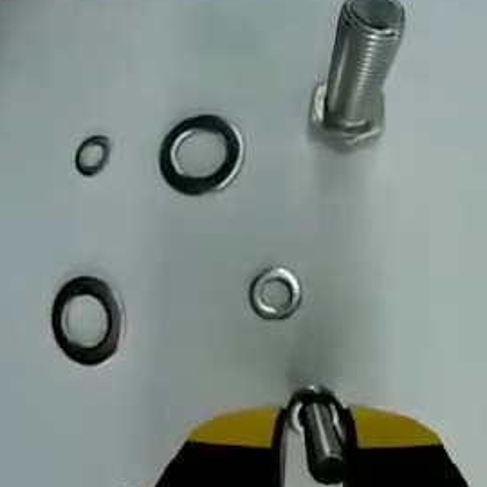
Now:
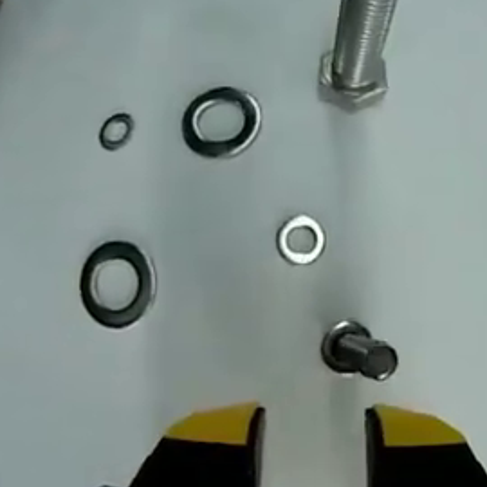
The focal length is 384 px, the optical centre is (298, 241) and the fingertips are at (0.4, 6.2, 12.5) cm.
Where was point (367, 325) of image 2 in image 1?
[338, 386]
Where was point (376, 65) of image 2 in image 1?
[373, 102]
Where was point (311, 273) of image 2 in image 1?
[284, 328]
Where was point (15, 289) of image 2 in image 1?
out of view
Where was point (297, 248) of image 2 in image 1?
[271, 302]
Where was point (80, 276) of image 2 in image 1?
[51, 310]
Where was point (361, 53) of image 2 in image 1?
[357, 93]
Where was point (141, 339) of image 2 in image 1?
[113, 378]
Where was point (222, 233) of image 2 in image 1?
[196, 278]
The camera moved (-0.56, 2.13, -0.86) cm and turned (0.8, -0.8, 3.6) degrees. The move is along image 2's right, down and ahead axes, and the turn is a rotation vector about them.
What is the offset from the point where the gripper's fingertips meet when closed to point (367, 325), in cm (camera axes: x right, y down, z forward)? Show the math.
Match in image 1: (338, 386)
Lens distortion: too large to triangulate
Depth ~ 14.2 cm
Right of the camera = (x - centre x) * depth / focal length = (367 - 298) * 14.2 / 384 = 2.6 cm
Down from the camera = (y - centre y) * depth / focal length = (325 - 241) * 14.2 / 384 = 3.1 cm
Offset = (right, down, depth) - fingertips = (2.6, 3.1, 14.2) - (0.4, 6.2, 12.5) = (2.2, -3.1, 1.7) cm
Between the fingers? no
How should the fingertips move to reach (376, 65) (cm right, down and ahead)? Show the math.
Match in image 1: (373, 102)
Lens distortion: too large to triangulate
Depth ~ 14.3 cm
Right of the camera ~ 3.2 cm
Down from the camera ~ -7.2 cm
Offset = (right, down, depth) - fingertips = (3.2, -7.2, 14.3) - (0.4, 6.2, 12.5) = (2.8, -13.4, 1.8) cm
Between the fingers? no
